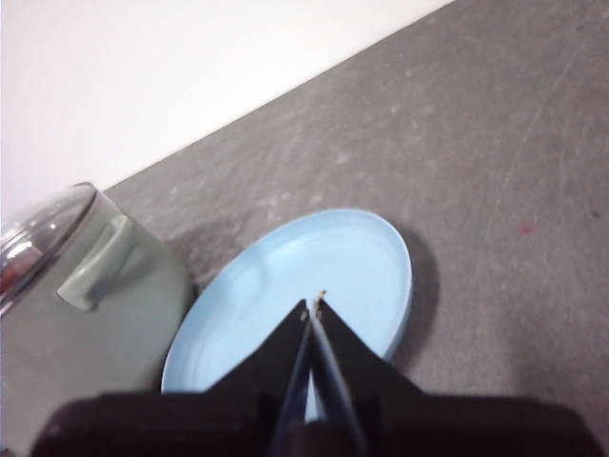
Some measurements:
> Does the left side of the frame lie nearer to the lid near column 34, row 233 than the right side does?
Yes.
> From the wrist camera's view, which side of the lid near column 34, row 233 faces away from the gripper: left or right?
Left.
